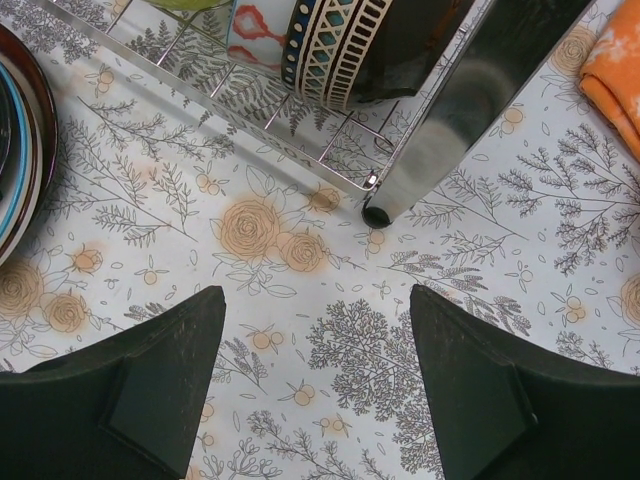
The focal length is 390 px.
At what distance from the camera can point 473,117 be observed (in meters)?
0.119

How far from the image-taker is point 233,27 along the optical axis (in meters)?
0.170

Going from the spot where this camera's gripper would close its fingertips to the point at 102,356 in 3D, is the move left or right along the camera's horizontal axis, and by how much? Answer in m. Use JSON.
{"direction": "left", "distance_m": 0.044}

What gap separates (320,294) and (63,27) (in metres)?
0.272

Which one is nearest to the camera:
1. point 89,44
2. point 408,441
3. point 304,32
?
point 304,32

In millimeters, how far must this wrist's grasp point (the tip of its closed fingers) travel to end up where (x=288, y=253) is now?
126

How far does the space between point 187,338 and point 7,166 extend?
0.207 meters

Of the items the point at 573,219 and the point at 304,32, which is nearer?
the point at 304,32

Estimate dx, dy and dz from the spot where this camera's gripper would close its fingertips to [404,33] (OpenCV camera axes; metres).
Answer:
(0.036, -0.106, 0.012)

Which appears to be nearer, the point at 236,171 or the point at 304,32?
the point at 304,32

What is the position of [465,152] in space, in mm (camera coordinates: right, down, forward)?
(50, -32, 134)

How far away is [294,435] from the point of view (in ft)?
0.870

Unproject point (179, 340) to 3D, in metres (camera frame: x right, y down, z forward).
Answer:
(-0.037, 0.025, 0.103)

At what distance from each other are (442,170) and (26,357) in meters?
0.300

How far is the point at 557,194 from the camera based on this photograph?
27.2 cm

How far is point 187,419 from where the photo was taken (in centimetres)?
10.9

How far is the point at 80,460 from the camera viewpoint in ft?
0.214

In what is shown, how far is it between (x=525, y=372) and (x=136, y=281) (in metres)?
0.263

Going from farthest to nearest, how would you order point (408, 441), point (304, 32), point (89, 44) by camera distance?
point (89, 44) > point (408, 441) > point (304, 32)

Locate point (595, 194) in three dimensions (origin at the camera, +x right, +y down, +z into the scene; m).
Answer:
(0.192, -0.035, 0.272)

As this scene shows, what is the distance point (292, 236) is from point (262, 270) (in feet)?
0.103

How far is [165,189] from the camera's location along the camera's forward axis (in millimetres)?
278

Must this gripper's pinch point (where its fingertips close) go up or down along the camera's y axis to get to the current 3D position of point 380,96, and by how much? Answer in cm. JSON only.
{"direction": "up", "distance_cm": 9.1}

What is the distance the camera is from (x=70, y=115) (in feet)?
0.927

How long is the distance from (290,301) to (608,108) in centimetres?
25.1

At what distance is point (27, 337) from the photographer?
10.73 inches

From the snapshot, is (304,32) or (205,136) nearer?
(304,32)
